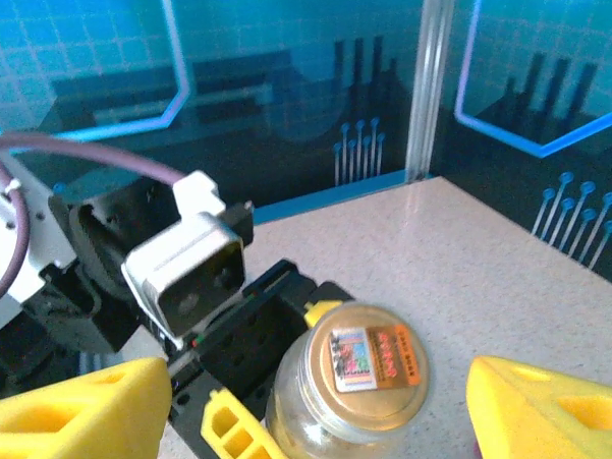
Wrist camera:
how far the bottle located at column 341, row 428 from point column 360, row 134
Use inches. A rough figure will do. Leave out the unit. 32
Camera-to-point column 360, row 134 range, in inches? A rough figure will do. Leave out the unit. 34
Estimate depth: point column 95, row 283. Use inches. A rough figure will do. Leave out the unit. 11
